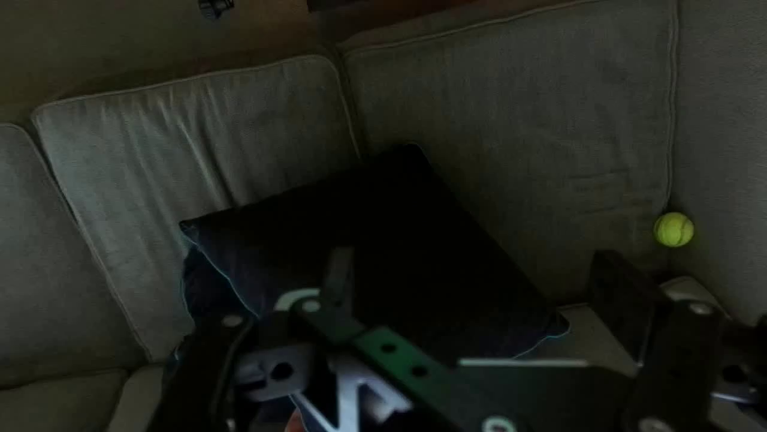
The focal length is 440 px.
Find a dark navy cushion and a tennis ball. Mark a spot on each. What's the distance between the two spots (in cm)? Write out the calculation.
Dark navy cushion: at (384, 240), depth ≈ 63.3 cm
Tennis ball: at (673, 229), depth ≈ 78.4 cm
Gap across the image ≈ 51.5 cm
Depth gap = 78.4 − 63.3 = 15.1 cm
Distance = √(gap across the image² + depth gap²) = √(51.5² + 15.1²) = 53.7 cm
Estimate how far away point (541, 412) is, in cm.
8.3
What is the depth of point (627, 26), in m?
0.706
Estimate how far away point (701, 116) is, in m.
0.693
